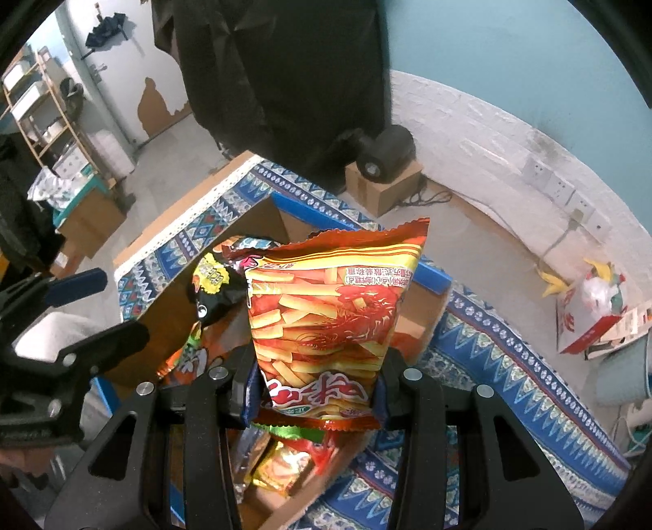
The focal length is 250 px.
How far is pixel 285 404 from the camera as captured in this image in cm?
8.2

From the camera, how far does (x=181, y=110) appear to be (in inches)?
70.64

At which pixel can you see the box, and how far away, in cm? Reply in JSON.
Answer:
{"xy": [171, 322], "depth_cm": 24.5}

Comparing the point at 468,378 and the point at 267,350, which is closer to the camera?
the point at 267,350

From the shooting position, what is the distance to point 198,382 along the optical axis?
70 millimetres

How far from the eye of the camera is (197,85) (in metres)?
0.50

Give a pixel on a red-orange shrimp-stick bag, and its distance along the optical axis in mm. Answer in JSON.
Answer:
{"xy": [326, 314], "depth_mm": 77}

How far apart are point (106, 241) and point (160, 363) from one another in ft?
4.51

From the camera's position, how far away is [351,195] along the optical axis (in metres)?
0.90

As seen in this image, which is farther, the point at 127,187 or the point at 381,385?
the point at 127,187

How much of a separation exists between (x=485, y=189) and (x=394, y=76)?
48.0 centimetres

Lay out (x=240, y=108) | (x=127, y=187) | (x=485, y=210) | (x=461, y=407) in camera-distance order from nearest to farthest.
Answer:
1. (x=461, y=407)
2. (x=240, y=108)
3. (x=485, y=210)
4. (x=127, y=187)

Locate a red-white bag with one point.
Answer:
(591, 310)

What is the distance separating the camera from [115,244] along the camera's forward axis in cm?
106.5

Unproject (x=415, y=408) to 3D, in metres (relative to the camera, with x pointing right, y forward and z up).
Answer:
(0.030, 0.062, -0.043)

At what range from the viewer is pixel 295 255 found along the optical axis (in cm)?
8.4

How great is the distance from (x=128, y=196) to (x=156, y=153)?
488 mm

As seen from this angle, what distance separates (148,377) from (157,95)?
2402mm

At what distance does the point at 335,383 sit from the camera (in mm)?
81

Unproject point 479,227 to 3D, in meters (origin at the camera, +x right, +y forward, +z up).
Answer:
(0.578, 0.745, 0.130)

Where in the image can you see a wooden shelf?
[58, 102]

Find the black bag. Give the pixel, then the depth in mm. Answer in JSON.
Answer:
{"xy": [216, 290], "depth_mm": 203}
